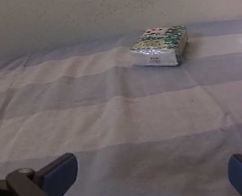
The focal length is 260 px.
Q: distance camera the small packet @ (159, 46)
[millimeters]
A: 277 mm.
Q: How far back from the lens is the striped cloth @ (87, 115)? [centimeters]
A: 23.4 cm.
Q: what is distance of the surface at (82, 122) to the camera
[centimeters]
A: 22.8 cm.
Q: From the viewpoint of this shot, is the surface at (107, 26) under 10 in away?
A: Nope.
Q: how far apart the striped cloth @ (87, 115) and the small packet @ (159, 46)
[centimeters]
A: 11.0 cm.
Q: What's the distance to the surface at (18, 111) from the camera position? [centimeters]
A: 26.0 cm.
